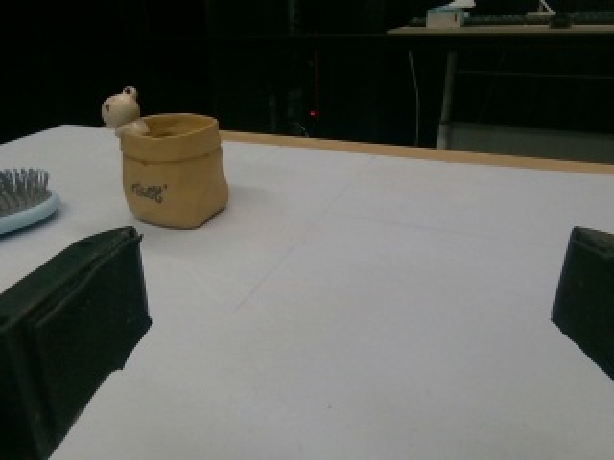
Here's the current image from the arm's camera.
Which is further off, point [390, 409] or point [434, 271]?
A: point [390, 409]
B: point [434, 271]
B: point [434, 271]
Which is further off, point [507, 441] or point [135, 361]?
A: point [135, 361]
B: point [507, 441]
A: point [135, 361]
Which is further off, point [275, 115] or point [54, 161]?
A: point [54, 161]
B: point [275, 115]
B: point [275, 115]
what is distance of point [378, 66] to the camera
A: 1632 millimeters
B: 1119 millimeters
A: 1632 millimeters
Next, the distance between point [135, 361] and point [390, 409].
A: 129 millimeters
B: 91 millimeters
A: 129 millimeters
